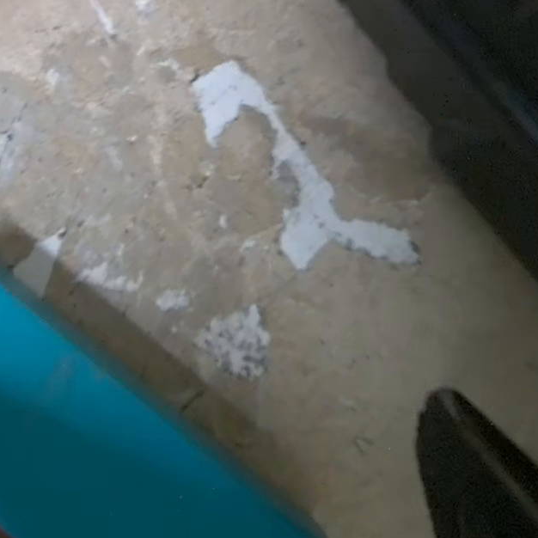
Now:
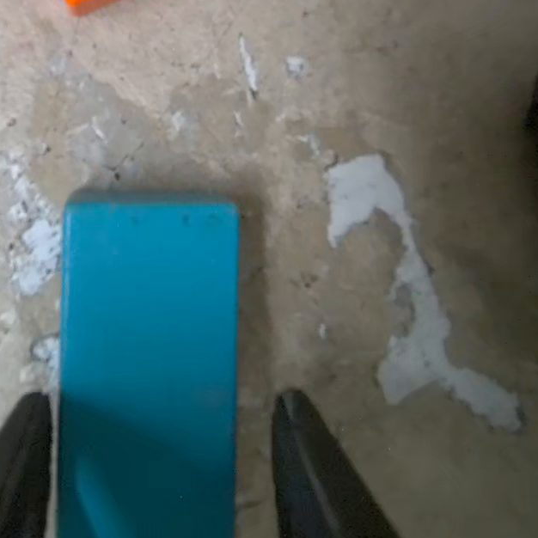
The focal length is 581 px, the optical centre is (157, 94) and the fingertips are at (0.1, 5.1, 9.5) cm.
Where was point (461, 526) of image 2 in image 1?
[390, 359]
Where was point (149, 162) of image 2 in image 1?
[36, 118]
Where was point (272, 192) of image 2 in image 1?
[148, 115]
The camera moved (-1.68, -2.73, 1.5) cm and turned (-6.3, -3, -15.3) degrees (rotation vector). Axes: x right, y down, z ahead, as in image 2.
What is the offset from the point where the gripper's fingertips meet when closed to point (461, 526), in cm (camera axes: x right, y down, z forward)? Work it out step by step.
In image 1: (390, 359)
Lens distortion: small
Without the rotation = (390, 359) rotated by (6.3, 3, 15.3) degrees = (345, 344)
Parallax in y = 344 - 526 = -182 px
Pixels from centre = 344 - 94 = 250 px
Depth = (focal length * move down - pixels from centre * move ahead) / parallax = (581 * (-2.73) - 250 * 1.5) / (-182) = (-1586.13 - 375) / (-182) = -1961.13 / (-182) = 10.8 cm
Right of the camera ~ 5.7 cm
Down from the camera ~ 7.5 cm
From the fingertips = (right, down, depth) - fingertips = (5.7, 7.5, 10.8) - (0.1, 5.1, 9.5) = (5.6, 2.4, 1.3) cm
If I closed now, would that point be between the fingertips? no
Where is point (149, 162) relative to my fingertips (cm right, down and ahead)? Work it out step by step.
In image 1: (36, 118)
Lens distortion: small
Without the rotation = (36, 118) rotated by (6.3, 3, 15.3) degrees = (73, 26)
Parallax in y = 26 - 162 = -136 px
Pixels from centre = 26 - 94 = -68 px
Depth = (focal length * move down - pixels from centre * move ahead) / parallax = (581 * (-2.73) - (-68) * 1.5) / (-136) = (-1586.13 - (-102)) / (-136) = -1484.13 / (-136) = 10.9 cm
Right of the camera = (x - centre x) * depth / focal length = (149 - 157) * 10.9 / 581 = -0.2 cm
Down from the camera = (y - centre y) * depth / focal length = (162 - 94) * 10.9 / 581 = 1.3 cm
From the fingertips = (right, down, depth) - fingertips = (-0.2, 1.3, 10.9) - (0.1, 5.1, 9.5) = (-0.3, -3.8, 1.4) cm
If I closed now, would that point be between the fingertips? no
